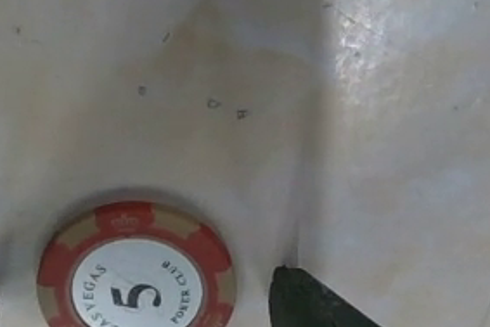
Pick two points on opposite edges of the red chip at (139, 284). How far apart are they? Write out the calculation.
Actual size ≈ 4.0 cm
Endpoints: (37, 284), (234, 284)
Size in the image = 234 - 37 = 197 px
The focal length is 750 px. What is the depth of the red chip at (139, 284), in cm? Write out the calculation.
Distance from the camera = focal length * actual size / size in the image = 750 * 4.0 / 197 = 15.2 cm
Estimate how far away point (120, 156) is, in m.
0.139
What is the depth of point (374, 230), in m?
0.146
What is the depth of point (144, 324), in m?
0.156
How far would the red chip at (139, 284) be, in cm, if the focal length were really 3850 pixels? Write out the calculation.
Distance from the camera = focal length * actual size / size in the image = 3850 * 4.0 / 197 = 78.2 cm
